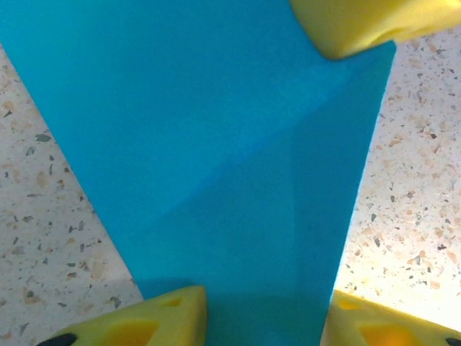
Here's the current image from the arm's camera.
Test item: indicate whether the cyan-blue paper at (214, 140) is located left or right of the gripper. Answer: left
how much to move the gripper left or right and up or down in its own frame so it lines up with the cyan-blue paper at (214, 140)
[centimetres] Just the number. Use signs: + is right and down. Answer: [-1.5, -4.0]
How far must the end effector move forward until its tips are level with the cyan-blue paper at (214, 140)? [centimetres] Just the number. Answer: 3.2
